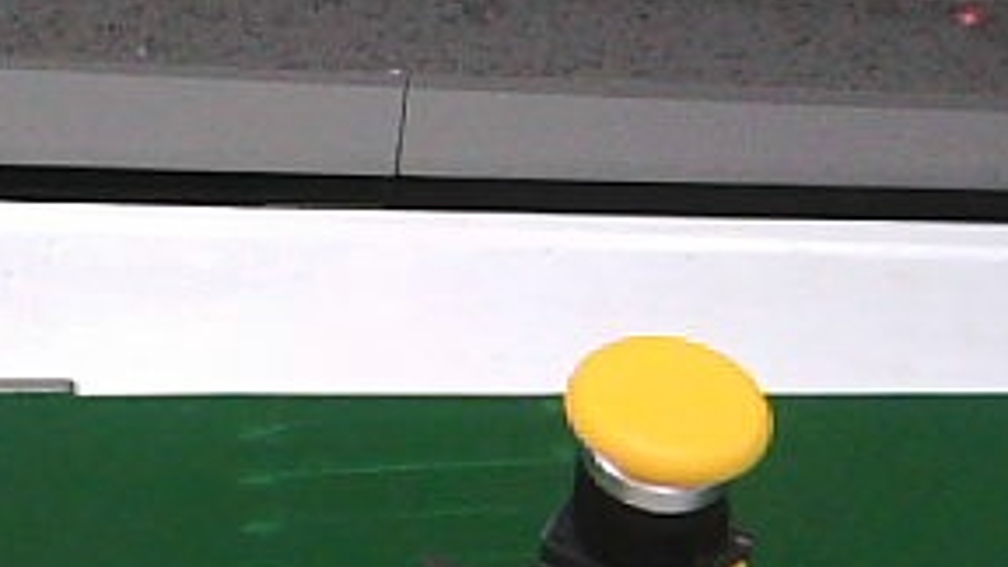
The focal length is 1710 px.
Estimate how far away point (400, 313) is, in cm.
56.7
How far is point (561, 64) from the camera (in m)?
0.582
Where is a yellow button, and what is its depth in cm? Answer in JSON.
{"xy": [666, 411], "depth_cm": 30.6}
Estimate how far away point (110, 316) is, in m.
0.552
